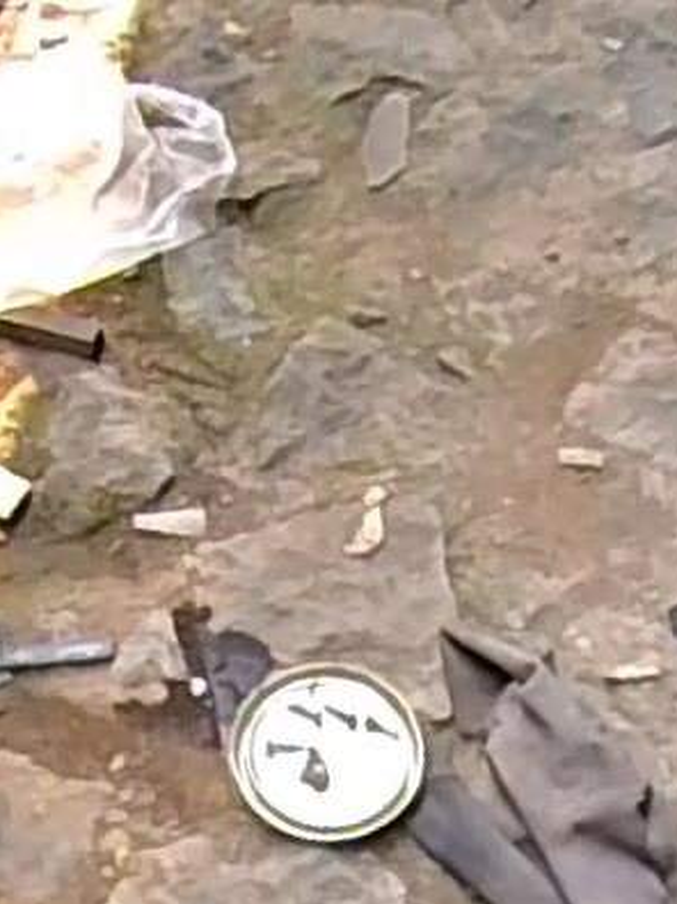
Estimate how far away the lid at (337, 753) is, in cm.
88.7
